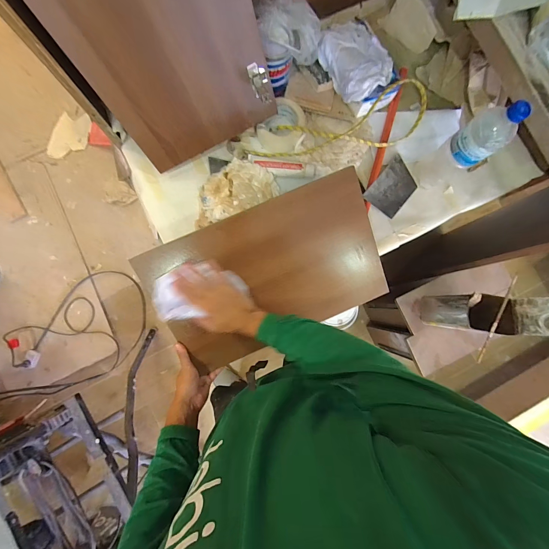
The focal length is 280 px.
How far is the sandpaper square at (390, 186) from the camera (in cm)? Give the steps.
Endpoints: (401, 158), (366, 201)
True span: about 13.8 cm
Apparent span = sqrt((401 - 366)^2 + (201 - 158)^2) = 55 px
Depth = focal length * true span / apparent span = 280 * 13.8 / 55 = 70.3 cm
